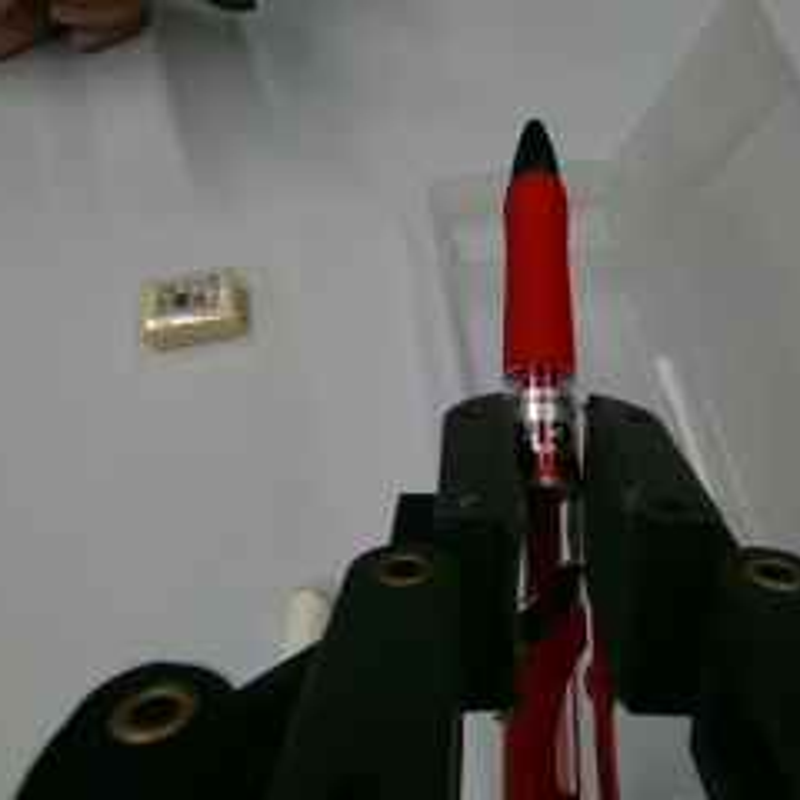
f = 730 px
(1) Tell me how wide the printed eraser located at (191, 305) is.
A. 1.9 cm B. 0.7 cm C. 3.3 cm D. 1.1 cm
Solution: C.
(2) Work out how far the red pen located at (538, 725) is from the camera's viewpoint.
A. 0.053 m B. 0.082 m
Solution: B.
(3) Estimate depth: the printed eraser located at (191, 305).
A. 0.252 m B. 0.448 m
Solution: A.
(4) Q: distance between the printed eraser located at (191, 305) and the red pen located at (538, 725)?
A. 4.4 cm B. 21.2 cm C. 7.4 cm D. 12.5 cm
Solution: B.
